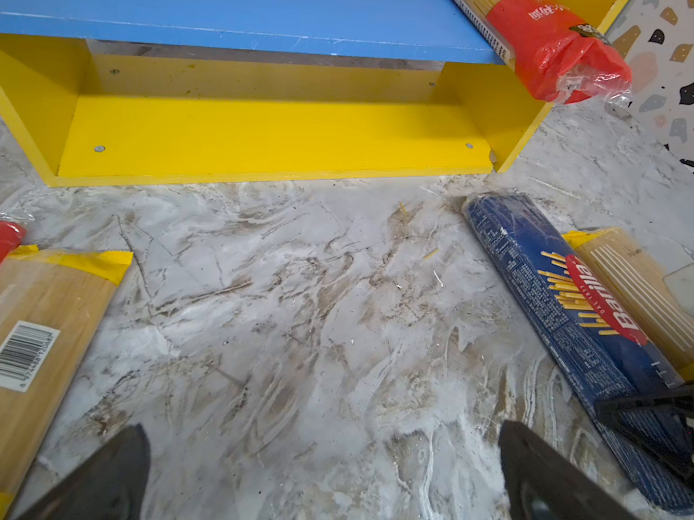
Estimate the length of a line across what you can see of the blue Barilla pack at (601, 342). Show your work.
Actual size ≈ 6.9 cm
Endpoints: (561, 369), (634, 321)
Size in the image = √((634 − 561)² + (369 − 321)²) = 87 px
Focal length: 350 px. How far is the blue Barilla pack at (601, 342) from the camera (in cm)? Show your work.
Distance = focal length × actual size / size in the image = 350 × 6.9 / 87 = 27.8 cm
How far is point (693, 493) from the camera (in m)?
0.22
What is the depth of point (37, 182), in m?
0.33
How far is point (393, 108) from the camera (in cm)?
46.8
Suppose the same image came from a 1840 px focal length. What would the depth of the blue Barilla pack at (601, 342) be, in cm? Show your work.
Distance = focal length × actual size / size in the image = 1840 × 6.9 / 87 = 145.9 cm
